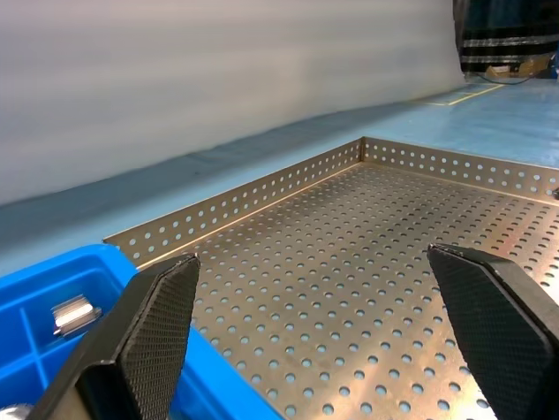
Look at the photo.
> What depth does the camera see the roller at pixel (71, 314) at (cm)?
21.9 centimeters
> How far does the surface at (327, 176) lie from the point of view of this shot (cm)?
49.1 centimeters
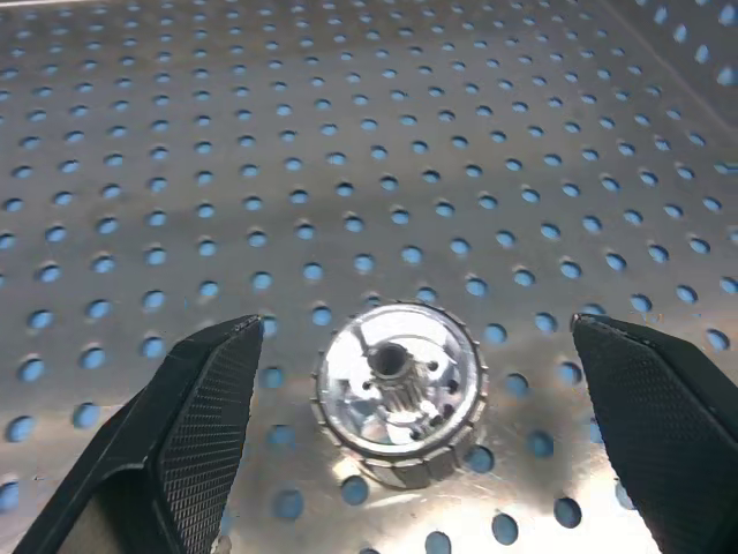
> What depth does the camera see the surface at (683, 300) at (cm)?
15.6 centimeters
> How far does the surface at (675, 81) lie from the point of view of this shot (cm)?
22.2 centimeters
